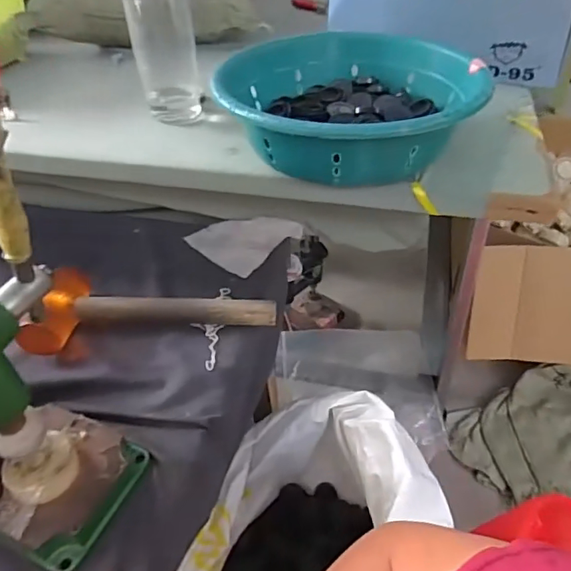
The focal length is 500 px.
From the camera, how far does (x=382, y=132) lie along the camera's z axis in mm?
396

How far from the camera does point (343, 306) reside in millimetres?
1289

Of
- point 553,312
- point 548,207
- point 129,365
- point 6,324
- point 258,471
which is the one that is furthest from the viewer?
point 553,312

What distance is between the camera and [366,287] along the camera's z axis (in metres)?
1.281

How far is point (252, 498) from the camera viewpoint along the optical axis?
71.0 cm

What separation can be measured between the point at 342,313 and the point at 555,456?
0.560 m

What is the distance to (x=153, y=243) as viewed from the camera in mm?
717

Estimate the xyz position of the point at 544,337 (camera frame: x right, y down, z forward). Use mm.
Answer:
(731, 146, 1407)

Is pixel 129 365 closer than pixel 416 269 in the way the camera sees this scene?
Yes

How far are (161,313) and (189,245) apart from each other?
139 mm

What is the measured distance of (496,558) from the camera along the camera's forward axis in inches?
10.00

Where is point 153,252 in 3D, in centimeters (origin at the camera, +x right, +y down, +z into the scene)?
(-18.0, -4.6, 69.1)

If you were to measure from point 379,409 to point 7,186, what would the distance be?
0.451 metres

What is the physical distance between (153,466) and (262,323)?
0.194m

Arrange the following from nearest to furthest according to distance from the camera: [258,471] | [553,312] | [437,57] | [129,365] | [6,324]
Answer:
[6,324], [437,57], [129,365], [258,471], [553,312]

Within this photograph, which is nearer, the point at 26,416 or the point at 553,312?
the point at 26,416

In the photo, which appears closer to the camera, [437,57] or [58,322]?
[437,57]

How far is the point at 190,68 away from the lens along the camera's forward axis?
59.9 cm

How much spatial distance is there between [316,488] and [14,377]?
1.625 ft

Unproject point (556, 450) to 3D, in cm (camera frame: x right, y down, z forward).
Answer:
(53.6, 32.5, 98.7)

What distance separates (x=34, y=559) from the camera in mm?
418

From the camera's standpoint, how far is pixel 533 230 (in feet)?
3.667

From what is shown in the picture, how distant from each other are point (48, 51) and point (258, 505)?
79.8 cm
